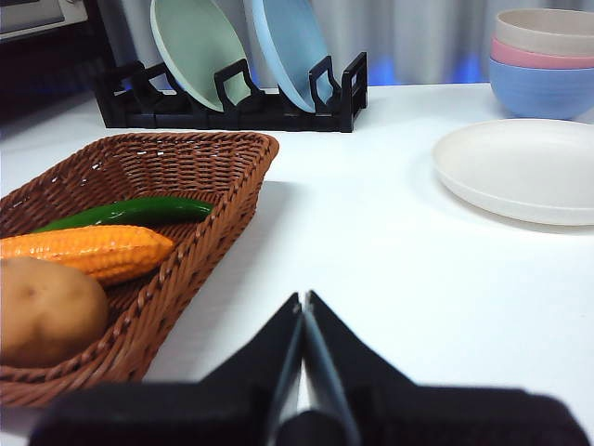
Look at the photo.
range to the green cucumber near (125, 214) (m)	0.343
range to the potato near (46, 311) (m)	0.215
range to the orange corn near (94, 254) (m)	0.273
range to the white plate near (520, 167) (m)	0.427
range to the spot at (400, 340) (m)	0.256
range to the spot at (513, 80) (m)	0.497
